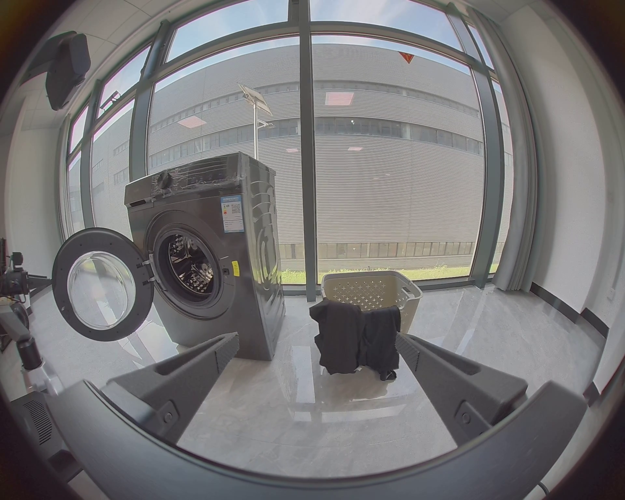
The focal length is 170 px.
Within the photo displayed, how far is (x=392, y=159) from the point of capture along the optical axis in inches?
37.12

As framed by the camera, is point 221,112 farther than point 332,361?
Yes

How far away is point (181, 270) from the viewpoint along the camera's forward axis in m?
0.740

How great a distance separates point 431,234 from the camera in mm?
1107

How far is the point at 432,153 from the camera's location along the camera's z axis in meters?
0.909

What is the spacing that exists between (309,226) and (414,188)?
2.470ft

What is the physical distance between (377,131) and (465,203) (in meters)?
0.875

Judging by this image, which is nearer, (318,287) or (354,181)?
(354,181)

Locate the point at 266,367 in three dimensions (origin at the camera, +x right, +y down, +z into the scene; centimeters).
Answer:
(-21.1, 53.4, 65.4)

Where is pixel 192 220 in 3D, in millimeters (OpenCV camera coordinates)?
(-403, -97, 490)

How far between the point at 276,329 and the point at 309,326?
206 millimetres

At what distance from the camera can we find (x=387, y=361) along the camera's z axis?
0.525m

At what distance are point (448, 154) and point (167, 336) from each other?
218.6 centimetres

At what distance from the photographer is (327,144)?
0.923 meters

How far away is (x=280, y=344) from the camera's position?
0.792 meters

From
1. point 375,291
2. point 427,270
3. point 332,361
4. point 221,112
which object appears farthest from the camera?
point 427,270

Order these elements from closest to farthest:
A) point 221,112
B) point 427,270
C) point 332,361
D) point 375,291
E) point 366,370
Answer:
point 332,361
point 366,370
point 375,291
point 221,112
point 427,270

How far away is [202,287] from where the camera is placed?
0.816 m

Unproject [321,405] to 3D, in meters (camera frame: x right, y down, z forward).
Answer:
(0.033, 0.578, 0.488)

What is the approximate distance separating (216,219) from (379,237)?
39.26 inches

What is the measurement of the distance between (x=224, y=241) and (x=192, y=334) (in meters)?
0.538

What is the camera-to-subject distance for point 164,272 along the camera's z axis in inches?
22.76
